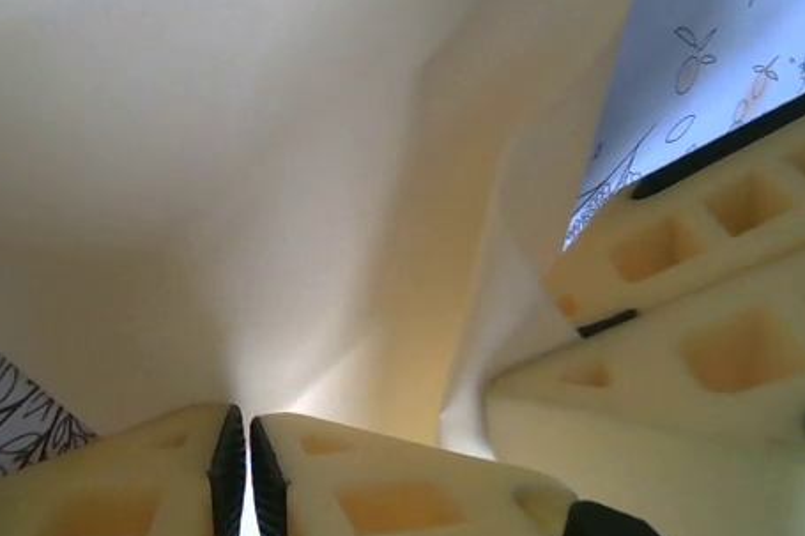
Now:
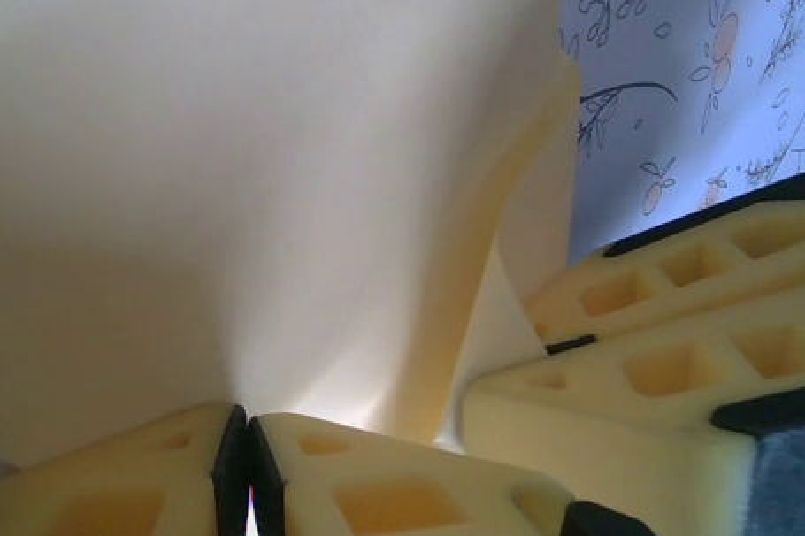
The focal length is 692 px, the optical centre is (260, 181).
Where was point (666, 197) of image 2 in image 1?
[704, 76]
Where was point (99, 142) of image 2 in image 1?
out of view
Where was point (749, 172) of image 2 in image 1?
[804, 68]
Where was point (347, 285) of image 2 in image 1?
[299, 101]
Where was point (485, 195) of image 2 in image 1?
[478, 17]
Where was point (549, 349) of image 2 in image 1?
moved
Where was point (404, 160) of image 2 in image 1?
out of view
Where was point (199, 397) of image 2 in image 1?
moved
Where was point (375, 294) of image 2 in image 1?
[337, 120]
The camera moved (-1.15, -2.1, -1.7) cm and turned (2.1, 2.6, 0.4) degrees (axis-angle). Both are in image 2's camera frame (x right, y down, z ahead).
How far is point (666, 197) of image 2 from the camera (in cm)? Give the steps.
Match in image 1: (704, 76)
Lens distortion: small
Without the rotation = (704, 76) rotated by (-2.1, -2.6, -0.4) degrees = (658, 101)
Shift in y = 101 - 197 = -96 px
Pixels from centre = 101 - 181 = -80 px
Depth = (focal length × move down - pixels from centre × move ahead) / shift = (692 × (-2.1) - (-80) × (-1.7)) / (-96) = (-1453.2 - 136) / (-96) = -1589.2 / (-96) = 16.6 cm
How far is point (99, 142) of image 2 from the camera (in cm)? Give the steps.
Match in image 1: out of view, so can't triangulate
Estimated depth ≈ 6.8 cm
